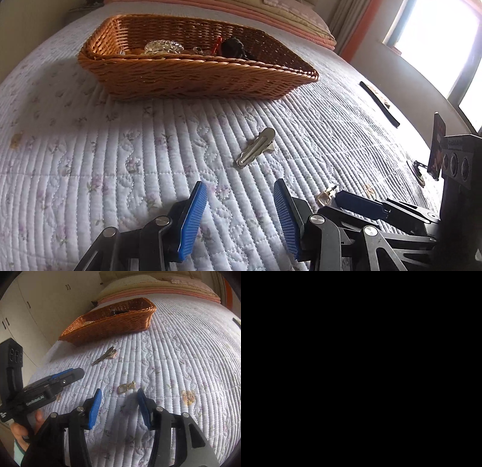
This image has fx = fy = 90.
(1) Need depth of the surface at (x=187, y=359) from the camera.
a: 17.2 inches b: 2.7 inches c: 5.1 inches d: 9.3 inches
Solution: c
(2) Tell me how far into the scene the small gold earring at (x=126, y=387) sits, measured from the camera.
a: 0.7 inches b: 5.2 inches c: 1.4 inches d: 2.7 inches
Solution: b
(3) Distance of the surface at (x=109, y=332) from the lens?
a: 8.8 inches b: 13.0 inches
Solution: a
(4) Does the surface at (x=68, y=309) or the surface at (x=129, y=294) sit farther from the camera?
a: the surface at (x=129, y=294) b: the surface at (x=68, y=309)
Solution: b
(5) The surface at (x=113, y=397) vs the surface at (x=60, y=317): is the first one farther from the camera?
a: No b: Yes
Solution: a
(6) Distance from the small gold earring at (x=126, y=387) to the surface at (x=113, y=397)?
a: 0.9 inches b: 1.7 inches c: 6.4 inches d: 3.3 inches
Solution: a
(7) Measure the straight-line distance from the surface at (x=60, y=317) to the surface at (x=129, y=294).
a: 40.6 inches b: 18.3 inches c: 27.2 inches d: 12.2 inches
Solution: a
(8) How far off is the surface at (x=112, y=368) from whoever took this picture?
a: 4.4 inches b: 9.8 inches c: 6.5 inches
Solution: c
